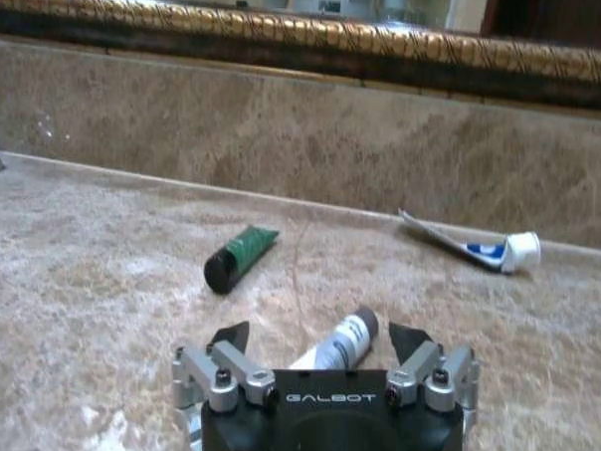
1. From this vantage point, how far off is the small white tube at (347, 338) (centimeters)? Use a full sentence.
The distance from the camera to the small white tube at (347, 338) is 21.5 cm.
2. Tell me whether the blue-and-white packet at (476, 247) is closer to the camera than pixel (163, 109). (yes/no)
yes
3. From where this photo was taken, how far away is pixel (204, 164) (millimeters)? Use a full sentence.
Looking through the camera, pixel (204, 164) is about 458 mm away.
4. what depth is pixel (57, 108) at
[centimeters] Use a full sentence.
Pixel (57, 108) lies at roughly 46.3 cm from the camera.
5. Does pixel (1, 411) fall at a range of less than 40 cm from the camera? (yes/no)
yes
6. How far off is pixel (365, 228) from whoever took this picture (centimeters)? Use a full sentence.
The camera is separated from pixel (365, 228) by 40.5 cm.
